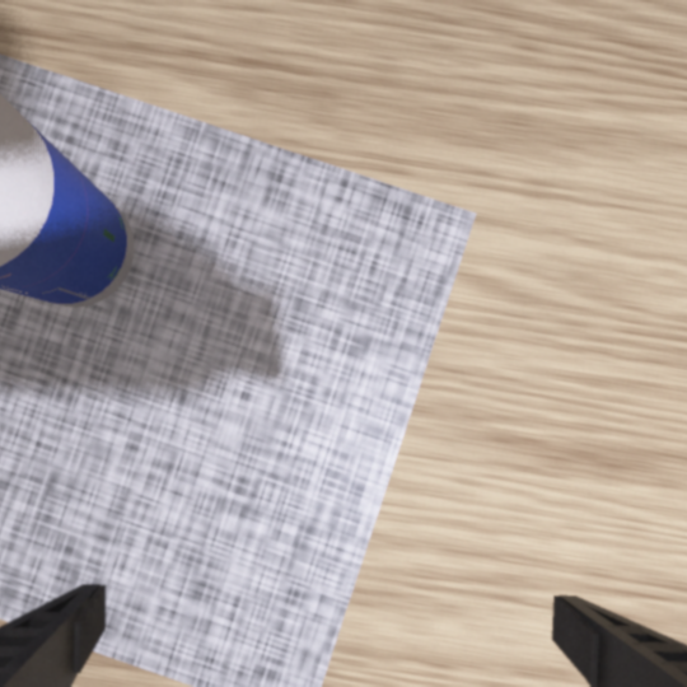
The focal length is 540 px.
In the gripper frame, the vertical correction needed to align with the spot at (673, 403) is 0.018 m up.
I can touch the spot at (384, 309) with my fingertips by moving 0.049 m right, 0.073 m up and 0.196 m forward.
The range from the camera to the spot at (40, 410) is 0.311 m.
